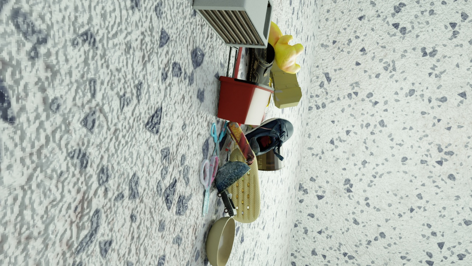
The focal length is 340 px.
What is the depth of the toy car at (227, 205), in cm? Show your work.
Edge pixels: (222, 191), (233, 216)
Real size across the line of sight ≈ 8.2 cm
Size in the image = √((233 - 222)² + (216 - 191)²) = 27 px
Distance = focal length · real size / size in the image = 340 · 8.2 / 27 = 103.3 cm
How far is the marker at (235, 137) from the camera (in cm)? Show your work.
Edge pixels: (229, 121), (243, 148)
Real size across the line of sight ≈ 9.5 cm
Size in the image = √((243 - 229)² + (148 - 121)²) = 30 px
Distance = focal length · real size / size in the image = 340 · 9.5 / 30 = 107.7 cm
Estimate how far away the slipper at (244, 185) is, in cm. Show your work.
Edge pixels: (237, 147), (243, 223)
Real size across the line of sight ≈ 24.7 cm
Size in the image = √((243 - 237)² + (223 - 147)²) = 76 px
Distance = focal length · real size / size in the image = 340 · 24.7 / 76 = 110.5 cm
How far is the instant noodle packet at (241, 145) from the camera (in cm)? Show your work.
Edge pixels: (229, 121), (252, 163)
Real size across the line of sight ≈ 13.7 cm
Size in the image = √((252 - 229)² + (163 - 121)²) = 48 px
Distance = focal length · real size / size in the image = 340 · 13.7 / 48 = 97.0 cm
